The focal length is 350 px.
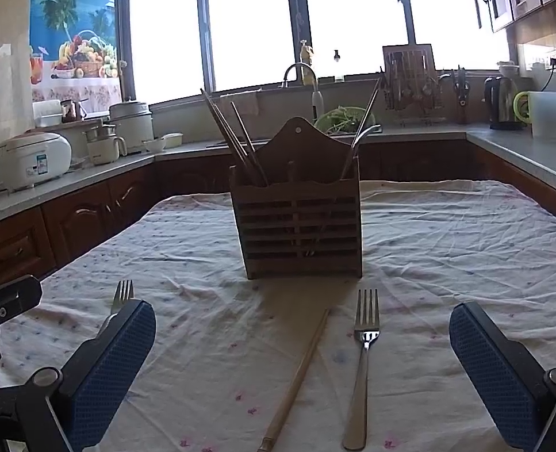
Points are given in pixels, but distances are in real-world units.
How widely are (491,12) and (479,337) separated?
1851mm

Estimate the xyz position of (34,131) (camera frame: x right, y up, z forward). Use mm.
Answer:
(-1274, 458, 1475)

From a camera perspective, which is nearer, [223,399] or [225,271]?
[223,399]

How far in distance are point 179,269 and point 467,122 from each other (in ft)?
5.330

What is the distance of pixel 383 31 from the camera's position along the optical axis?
182.3cm

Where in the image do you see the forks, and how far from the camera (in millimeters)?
(362,371), 258 millimeters

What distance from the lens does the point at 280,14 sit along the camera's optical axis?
1972 millimetres

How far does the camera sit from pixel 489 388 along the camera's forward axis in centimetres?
7.8

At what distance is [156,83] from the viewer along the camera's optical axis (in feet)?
7.708

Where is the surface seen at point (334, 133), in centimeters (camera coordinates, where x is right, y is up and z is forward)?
(26.4, 43.6, 161.6)

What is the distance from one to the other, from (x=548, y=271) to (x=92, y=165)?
6.068ft

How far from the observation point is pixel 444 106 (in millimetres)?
1566

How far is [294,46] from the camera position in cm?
200.5

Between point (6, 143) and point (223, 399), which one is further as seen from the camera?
point (6, 143)

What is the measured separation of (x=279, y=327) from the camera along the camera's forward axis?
13.12 inches

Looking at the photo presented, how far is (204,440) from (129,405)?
77 millimetres

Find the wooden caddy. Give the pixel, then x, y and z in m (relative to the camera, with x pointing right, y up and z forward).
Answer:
(299,222), at (0.024, 0.004, 0.404)

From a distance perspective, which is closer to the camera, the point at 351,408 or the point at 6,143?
the point at 351,408

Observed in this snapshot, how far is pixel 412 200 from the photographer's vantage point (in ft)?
2.092
